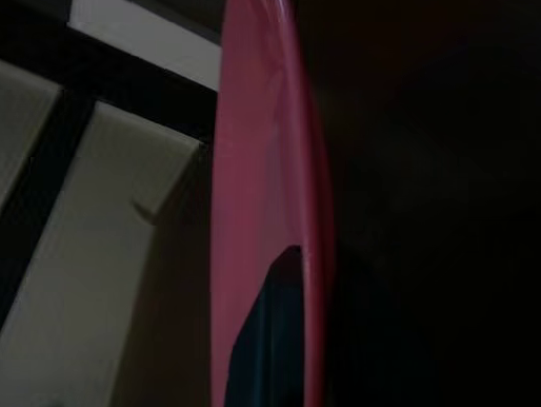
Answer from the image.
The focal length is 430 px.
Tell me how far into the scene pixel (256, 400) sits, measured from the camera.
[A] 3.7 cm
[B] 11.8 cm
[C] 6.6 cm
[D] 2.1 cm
C
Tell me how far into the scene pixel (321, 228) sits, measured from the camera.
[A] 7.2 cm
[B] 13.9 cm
A
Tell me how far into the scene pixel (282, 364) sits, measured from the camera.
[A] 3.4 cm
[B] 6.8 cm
B
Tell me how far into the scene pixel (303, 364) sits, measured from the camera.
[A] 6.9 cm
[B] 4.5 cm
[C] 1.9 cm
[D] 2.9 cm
A
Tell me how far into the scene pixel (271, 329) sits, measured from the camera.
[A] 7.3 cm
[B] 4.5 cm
A
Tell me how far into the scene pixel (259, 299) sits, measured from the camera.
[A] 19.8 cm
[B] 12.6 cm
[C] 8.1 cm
C
